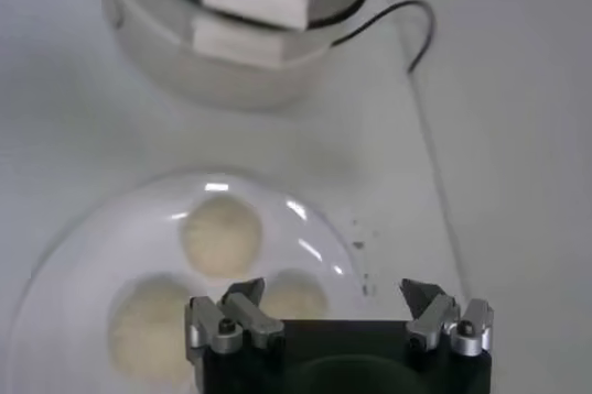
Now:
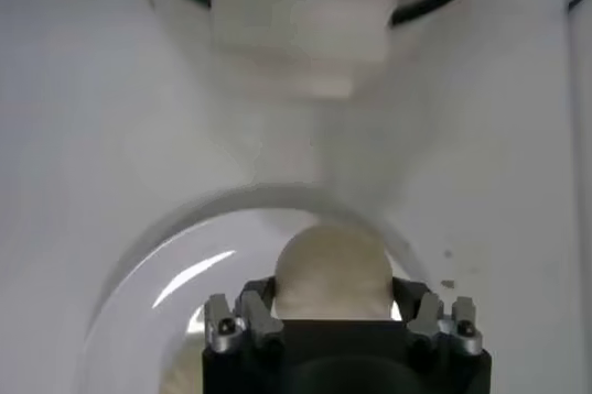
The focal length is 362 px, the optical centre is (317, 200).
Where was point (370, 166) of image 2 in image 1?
[290, 157]
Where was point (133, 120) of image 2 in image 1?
[88, 111]
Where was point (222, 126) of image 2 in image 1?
[168, 121]
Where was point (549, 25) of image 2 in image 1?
[399, 77]
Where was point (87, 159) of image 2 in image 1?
[39, 138]
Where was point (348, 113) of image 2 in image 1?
[270, 119]
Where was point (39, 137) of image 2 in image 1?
out of view
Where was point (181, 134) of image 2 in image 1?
[131, 125]
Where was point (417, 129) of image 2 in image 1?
[321, 133]
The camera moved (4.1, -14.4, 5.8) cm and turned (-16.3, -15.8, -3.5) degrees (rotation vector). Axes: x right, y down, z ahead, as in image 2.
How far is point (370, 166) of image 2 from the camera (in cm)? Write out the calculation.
Match in image 1: (290, 157)
Lens distortion: small
With the camera's turn undone = (290, 157) rotated by (16.3, 15.8, 3.5) degrees = (400, 45)
Shift in y = 45 - 166 = -121 px
Pixels from centre = 45 - 200 = -155 px
Depth = (focal length * move down - pixels from centre * move ahead) / shift = (362 * (-14.4) - (-155) * 5.8) / (-121) = (-5212.8 - (-899)) / (-121) = -4313.8 / (-121) = 35.7 cm
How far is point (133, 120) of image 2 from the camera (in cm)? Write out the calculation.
Match in image 1: (88, 111)
Lens distortion: small
With the camera's turn undone = (88, 111) rotated by (16.3, 15.8, 3.5) degrees = (201, -2)
Shift in y = -2 - 120 = -122 px
Pixels from centre = -2 - 200 = -202 px
Depth = (focal length * move down - pixels from centre * move ahead) / shift = (362 * (-14.4) - (-202) * 5.8) / (-122) = (-5212.8 - (-1171.6)) / (-122) = -4041.2 / (-122) = 33.1 cm
